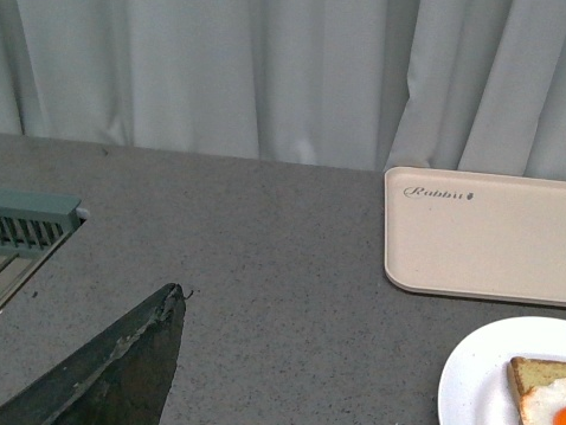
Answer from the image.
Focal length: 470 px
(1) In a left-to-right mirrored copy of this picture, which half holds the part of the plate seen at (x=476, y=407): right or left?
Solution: Left
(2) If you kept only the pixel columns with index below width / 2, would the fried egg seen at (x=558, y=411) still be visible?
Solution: No
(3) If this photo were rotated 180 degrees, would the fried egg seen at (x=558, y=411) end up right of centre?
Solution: No
